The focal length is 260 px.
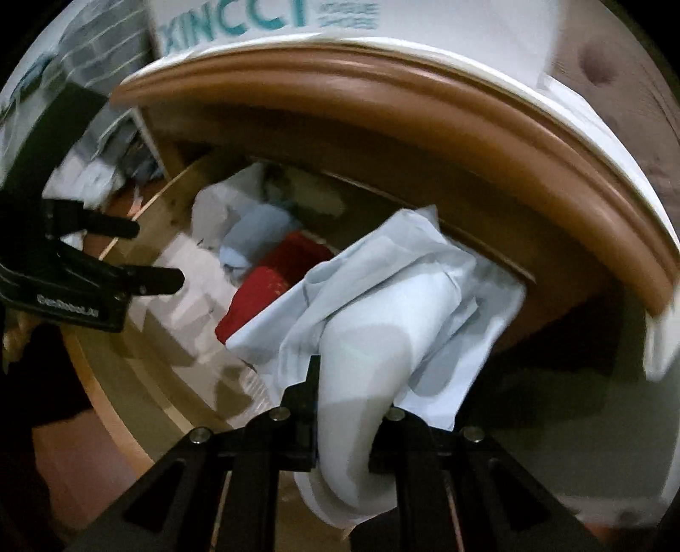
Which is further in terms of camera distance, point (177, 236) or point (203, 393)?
point (177, 236)

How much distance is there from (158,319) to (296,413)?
0.291 metres

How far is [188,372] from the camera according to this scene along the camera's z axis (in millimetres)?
249

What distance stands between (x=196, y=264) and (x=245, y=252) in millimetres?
98

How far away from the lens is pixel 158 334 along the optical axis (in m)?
0.267

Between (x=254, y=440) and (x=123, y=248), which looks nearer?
(x=254, y=440)

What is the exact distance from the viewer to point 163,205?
0.272 m

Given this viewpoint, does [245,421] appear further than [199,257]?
No

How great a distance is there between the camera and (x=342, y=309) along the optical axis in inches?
4.08

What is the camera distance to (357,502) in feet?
0.219

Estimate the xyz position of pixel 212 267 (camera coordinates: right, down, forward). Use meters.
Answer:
(-0.158, -0.033, 0.309)

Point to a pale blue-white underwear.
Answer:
[383,322]

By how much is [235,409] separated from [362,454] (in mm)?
211

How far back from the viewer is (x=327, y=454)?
0.227 feet

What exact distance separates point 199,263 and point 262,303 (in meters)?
0.146

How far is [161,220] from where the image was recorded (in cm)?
28.0

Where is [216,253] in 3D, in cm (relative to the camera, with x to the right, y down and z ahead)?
(-15.6, -5.2, 31.5)

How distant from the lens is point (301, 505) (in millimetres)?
137
